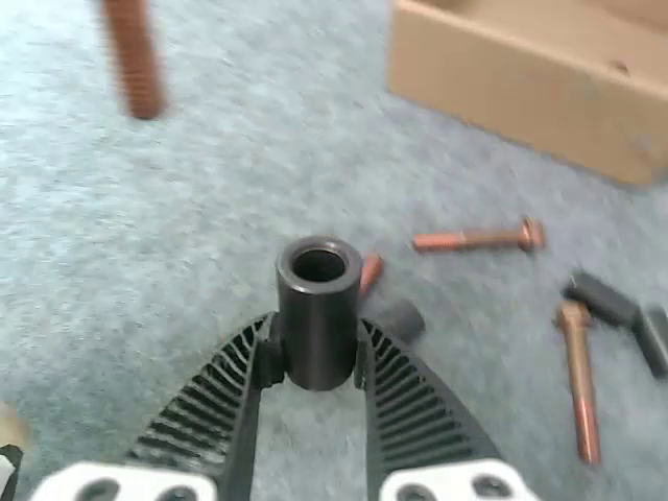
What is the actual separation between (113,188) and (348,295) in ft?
0.82

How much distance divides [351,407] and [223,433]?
15.6cm

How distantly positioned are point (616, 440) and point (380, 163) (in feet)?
0.67

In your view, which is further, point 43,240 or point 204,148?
point 204,148

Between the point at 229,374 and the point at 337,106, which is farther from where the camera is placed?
the point at 337,106

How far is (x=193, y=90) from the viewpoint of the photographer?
350 millimetres

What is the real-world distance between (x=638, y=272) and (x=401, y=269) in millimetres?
138

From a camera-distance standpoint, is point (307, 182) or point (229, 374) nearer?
point (229, 374)

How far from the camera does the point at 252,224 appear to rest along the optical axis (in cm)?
29.0

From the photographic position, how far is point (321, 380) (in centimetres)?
12.3

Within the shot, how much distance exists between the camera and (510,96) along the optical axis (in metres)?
0.30

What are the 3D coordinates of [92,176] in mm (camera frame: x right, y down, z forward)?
(-163, -48, 307)

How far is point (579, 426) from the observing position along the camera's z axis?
225 millimetres

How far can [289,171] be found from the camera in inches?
12.25

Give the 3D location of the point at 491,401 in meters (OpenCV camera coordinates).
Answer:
(0.074, 0.075, 0.237)

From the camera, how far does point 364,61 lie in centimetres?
36.9

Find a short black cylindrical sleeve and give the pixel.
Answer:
(318, 297)

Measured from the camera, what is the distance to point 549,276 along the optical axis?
0.896 ft
